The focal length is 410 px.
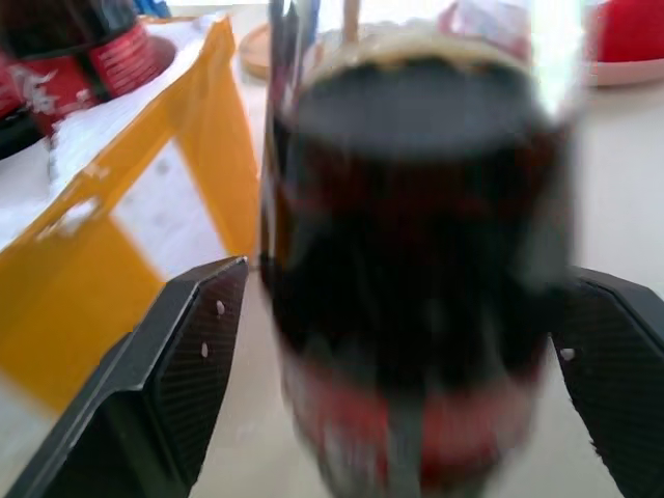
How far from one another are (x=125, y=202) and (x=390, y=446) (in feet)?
0.314

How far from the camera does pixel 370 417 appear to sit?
2.54 inches

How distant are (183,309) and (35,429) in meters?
0.079

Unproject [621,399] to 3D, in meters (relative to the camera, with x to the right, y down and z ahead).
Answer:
(0.048, 0.025, 0.067)

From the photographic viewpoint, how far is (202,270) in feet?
0.280

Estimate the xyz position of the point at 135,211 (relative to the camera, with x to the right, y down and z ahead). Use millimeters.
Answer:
(-57, -11, 121)

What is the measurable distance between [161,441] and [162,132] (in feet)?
0.321

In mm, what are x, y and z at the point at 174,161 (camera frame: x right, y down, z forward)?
(-50, -29, 136)

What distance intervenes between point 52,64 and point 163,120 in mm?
40

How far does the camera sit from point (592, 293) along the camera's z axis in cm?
7.4

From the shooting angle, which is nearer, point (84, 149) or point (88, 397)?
point (88, 397)

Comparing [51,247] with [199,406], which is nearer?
[199,406]

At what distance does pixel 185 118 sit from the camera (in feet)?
0.452

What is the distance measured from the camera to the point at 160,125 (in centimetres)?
12.6

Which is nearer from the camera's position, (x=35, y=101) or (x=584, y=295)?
(x=584, y=295)

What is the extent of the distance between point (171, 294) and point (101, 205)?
51 millimetres

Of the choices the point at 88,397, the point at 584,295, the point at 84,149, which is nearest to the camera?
the point at 88,397

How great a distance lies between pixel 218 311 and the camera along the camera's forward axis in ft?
0.261

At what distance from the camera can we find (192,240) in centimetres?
15.2

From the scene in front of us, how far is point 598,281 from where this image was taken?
0.076 meters

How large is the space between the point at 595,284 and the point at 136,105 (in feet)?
0.418

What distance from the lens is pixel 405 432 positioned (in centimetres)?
6.4

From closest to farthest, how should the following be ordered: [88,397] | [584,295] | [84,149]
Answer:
[88,397], [584,295], [84,149]
